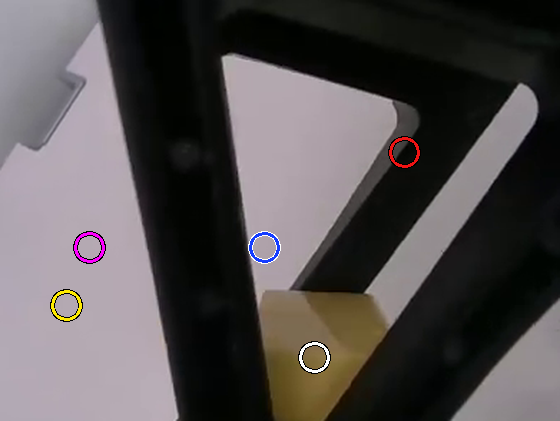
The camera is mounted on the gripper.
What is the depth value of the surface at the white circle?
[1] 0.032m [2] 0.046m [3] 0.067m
[3]

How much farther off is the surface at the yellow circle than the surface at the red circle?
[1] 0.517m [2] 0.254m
[2]

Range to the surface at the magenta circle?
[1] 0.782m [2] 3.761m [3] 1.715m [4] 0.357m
[4]

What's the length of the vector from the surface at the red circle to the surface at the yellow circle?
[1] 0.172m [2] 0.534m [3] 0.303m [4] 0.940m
[3]

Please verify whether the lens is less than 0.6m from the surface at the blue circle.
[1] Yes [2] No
[1]

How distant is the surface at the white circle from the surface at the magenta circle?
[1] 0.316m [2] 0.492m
[1]

